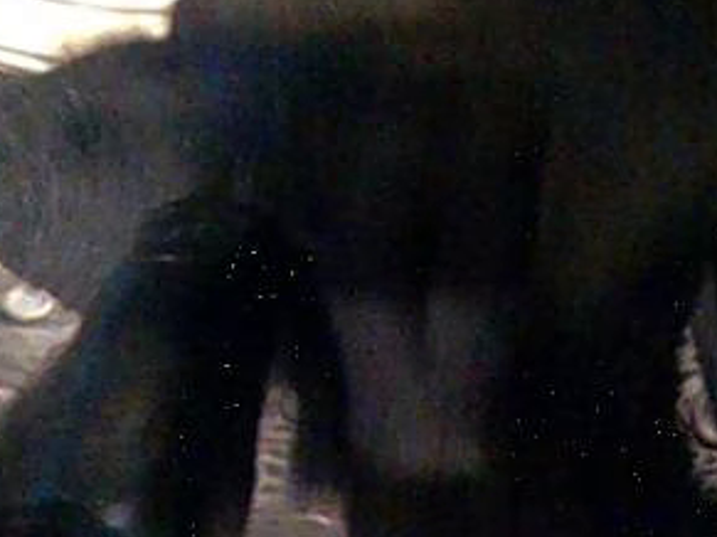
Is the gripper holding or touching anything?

Too dark and blurry to tell.

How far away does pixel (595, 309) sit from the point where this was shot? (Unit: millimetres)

84 mm

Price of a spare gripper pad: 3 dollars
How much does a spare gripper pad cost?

A spare gripper pad costs 3 dollars.

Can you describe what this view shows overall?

The view is mostly filled by large, dark, blurry shapes that are hard to identify. Small patches of a lighter, brownish-grey surface show through at the left, bottom and right edges, and there is a bright patch in the top left corner.

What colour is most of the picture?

Most of it is black or very dark.

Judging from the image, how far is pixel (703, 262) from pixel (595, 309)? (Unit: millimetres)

10 mm

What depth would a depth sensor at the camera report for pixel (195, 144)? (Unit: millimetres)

100 mm

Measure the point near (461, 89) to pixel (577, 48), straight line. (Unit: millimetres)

10 mm

